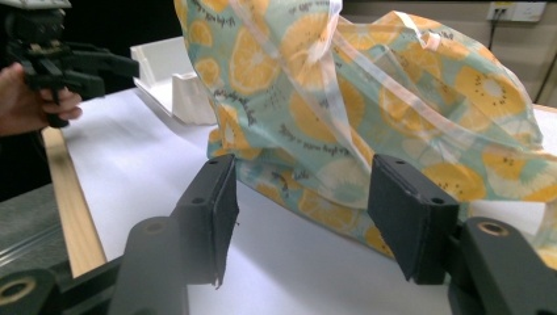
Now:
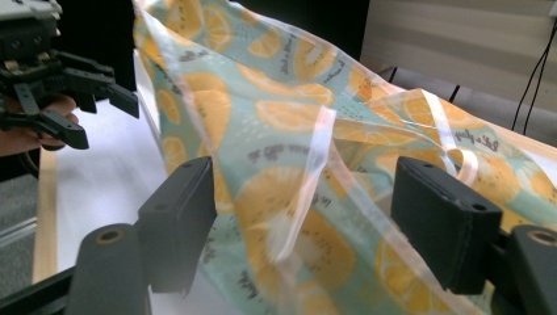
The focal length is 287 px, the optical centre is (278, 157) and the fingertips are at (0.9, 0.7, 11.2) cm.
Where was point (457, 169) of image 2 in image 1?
[425, 42]
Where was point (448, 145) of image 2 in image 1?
[420, 35]
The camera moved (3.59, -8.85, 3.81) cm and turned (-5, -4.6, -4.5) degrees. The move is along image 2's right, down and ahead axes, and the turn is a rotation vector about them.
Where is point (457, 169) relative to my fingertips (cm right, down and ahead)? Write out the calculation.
In image 1: (425, 42)
Lens distortion: small
Corrected for the turn = (425, 42) rotated by (5, 4.6, 4.5) degrees = (473, 19)
Parallax in y = 19 - 169 = -150 px
Pixels from centre = 19 - 157 = -138 px
Depth = (focal length * move down - pixels from centre * move ahead) / parallax = (287 * (-8.85) - (-138) * 3.81) / (-150) = (-2539.95 - (-525.78)) / (-150) = -2014.17 / (-150) = 13.4 cm
Right of the camera = (x - centre x) * depth / focal length = (457 - 278) * 13.4 / 287 = 8.4 cm
Down from the camera = (y - centre y) * depth / focal length = (169 - 157) * 13.4 / 287 = 0.6 cm
From the fingertips = (right, down, depth) - fingertips = (8.4, 0.6, 13.4) - (0.9, 0.7, 11.2) = (7.5, -0.1, 2.2) cm
Between the fingers? no
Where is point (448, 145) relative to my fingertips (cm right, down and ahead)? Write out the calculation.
In image 1: (420, 35)
Lens distortion: small
Corrected for the turn = (420, 35) rotated by (5, 4.6, 4.5) degrees = (468, 11)
Parallax in y = 11 - 145 = -134 px
Pixels from centre = 11 - 157 = -146 px
Depth = (focal length * move down - pixels from centre * move ahead) / parallax = (287 * (-8.85) - (-146) * 3.81) / (-134) = (-2539.95 - (-556.26)) / (-134) = -1983.69 / (-134) = 14.8 cm
Right of the camera = (x - centre x) * depth / focal length = (448 - 278) * 14.8 / 287 = 8.8 cm
Down from the camera = (y - centre y) * depth / focal length = (145 - 157) * 14.8 / 287 = -0.6 cm
From the fingertips = (right, down, depth) - fingertips = (8.8, -0.6, 14.8) - (0.9, 0.7, 11.2) = (7.9, -1.3, 3.6) cm
Between the fingers? no
